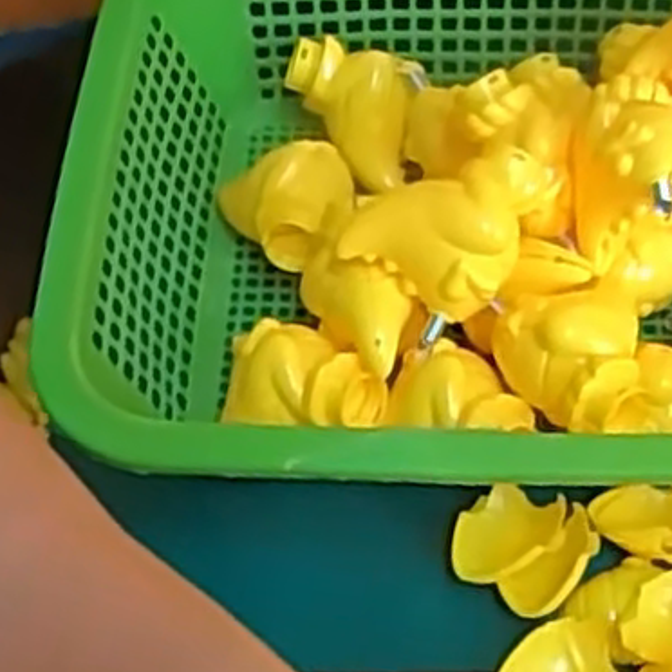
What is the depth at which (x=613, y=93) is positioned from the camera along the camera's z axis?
45.7 cm

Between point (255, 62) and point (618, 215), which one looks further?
point (255, 62)

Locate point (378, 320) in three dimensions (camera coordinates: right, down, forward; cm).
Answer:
(1.6, -0.6, 46.0)

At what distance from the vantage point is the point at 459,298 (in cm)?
44.5

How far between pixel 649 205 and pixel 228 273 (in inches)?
7.65

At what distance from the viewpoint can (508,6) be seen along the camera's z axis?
0.55 m

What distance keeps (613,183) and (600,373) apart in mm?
74

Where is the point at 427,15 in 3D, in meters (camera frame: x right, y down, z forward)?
(0.042, -0.145, 0.554)

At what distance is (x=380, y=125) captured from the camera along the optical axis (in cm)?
54.7

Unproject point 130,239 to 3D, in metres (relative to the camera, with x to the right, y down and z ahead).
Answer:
(-0.078, -0.037, 0.483)

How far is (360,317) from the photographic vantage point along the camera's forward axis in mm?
464

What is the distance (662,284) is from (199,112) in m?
0.21

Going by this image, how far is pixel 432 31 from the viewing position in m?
0.56

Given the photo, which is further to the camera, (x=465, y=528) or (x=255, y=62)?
(x=255, y=62)

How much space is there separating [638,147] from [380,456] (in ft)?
0.49

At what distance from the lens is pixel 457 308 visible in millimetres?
449

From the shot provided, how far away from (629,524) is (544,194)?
0.13 metres

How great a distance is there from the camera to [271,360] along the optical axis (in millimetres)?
462

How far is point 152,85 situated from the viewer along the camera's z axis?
0.51 metres

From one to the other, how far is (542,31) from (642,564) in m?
0.25
